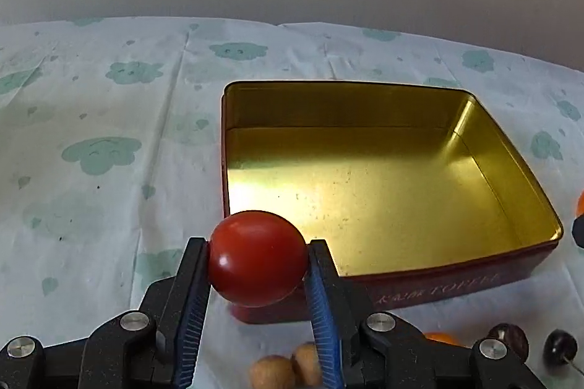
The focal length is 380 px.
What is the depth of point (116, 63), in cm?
40.6
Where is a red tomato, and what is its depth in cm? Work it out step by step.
Location: (258, 255)
Endpoints: (209, 258), (307, 258)
Span in the image = 307 - 209 = 98 px
Physical span ≈ 2.9 cm
Distance from the camera = focal length * physical span / span in the image = 380 * 2.9 / 98 = 11.2 cm
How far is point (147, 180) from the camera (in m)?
0.283
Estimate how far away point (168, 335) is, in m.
0.069
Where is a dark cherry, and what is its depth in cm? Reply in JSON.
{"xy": [513, 336], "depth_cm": 17.6}
